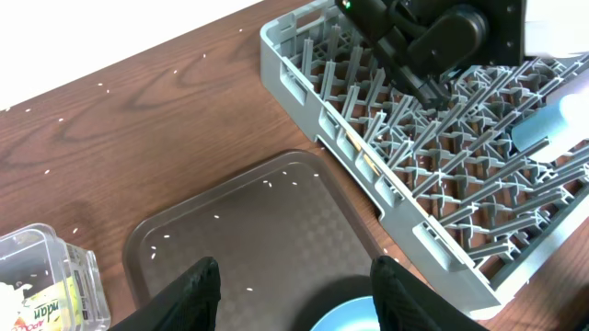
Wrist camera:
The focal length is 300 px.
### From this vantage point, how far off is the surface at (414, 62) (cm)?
25.9 centimeters.

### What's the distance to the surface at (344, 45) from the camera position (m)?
0.532 meters.

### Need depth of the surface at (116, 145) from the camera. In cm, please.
46.2 centimeters.

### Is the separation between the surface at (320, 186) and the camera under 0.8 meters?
Yes.

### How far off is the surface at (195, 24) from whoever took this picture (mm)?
565 millimeters.

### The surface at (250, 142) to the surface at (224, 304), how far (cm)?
23.6 centimeters.

